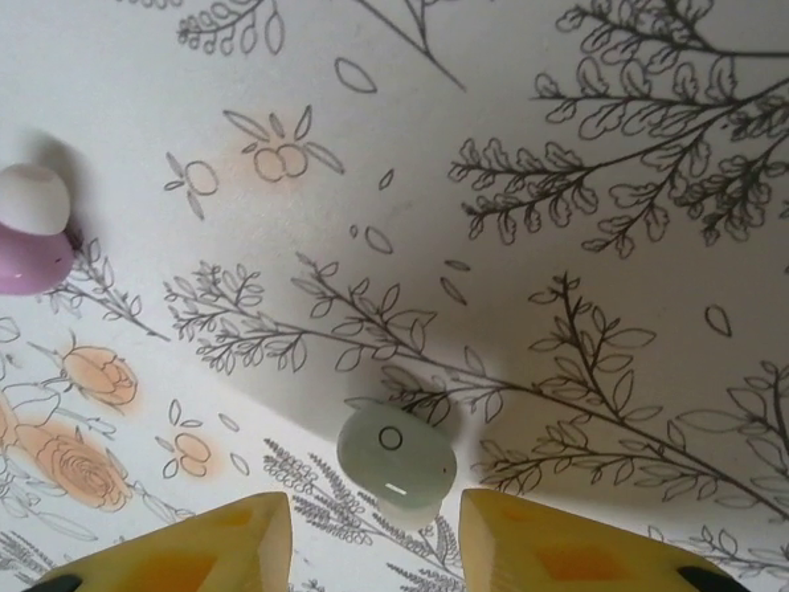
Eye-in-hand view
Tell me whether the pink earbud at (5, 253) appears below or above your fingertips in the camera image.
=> above
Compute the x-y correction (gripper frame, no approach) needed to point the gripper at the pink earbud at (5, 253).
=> 6.3 cm left; 4.5 cm up
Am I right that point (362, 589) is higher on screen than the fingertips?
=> nope
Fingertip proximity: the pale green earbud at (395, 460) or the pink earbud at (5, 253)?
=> pale green earbud
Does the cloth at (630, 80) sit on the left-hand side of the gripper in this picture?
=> nope
